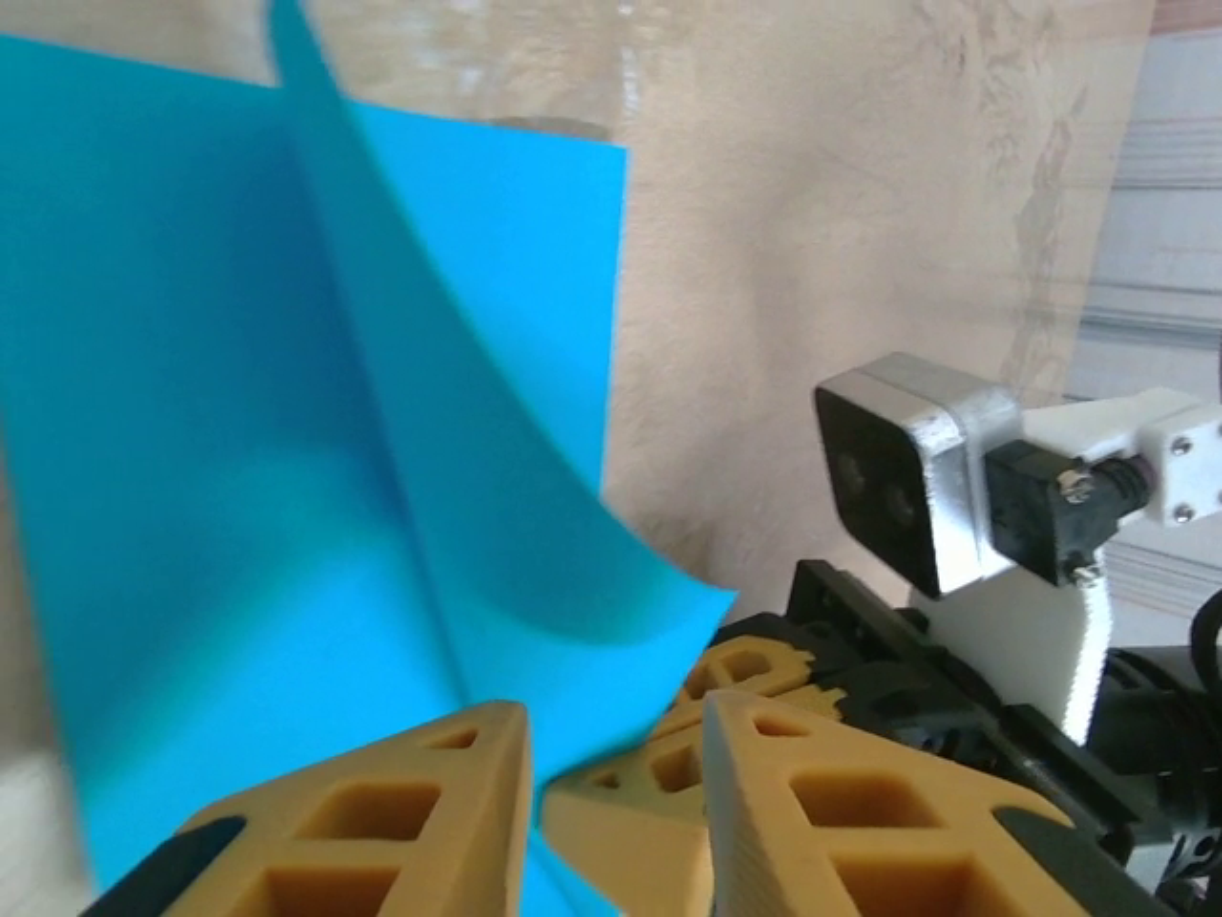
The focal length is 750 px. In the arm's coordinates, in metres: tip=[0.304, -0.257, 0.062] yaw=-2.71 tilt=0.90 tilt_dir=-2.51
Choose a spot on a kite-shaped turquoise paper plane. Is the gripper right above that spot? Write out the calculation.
Kite-shaped turquoise paper plane: pixel (308, 316)
Spot straight below the gripper: (391, 609)
Error right in the image ≈ -0.010 m
Error up in the image ≈ 0.048 m
Image right, in the arm's axes = (cos(yaw), sin(yaw)) = (cos(-2.71), sin(-2.71)) = (-0.908, -0.418)
Image up, in the arm's axes = (-sin(yaw), cos(yaw)) = (0.418, -0.908)
Move = error right × image right + error up × image up = -0.010 × (-0.908, -0.418) + 0.048 × (0.418, -0.908) = (0.029, -0.039) m
Target = tip + move = (0.304, -0.257) + (0.029, -0.039) = (0.333, -0.296) m
Length of the move = √(0.029² + (-0.039)²) = 0.049 m
Lined up (within 0.02 m)? 0.049 ≥ 0.02, so no
